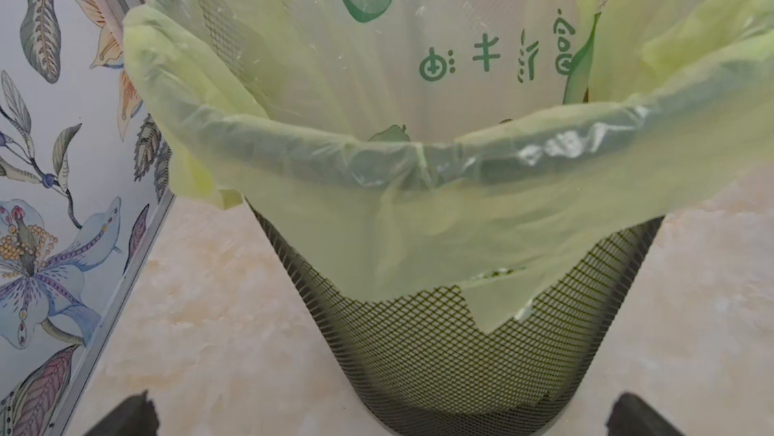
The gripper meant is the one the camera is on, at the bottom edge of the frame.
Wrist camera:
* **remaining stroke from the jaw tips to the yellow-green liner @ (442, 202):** 1.0 in.
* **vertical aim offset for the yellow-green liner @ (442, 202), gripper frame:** 1.4 in up.
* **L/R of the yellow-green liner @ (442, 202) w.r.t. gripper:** Right.
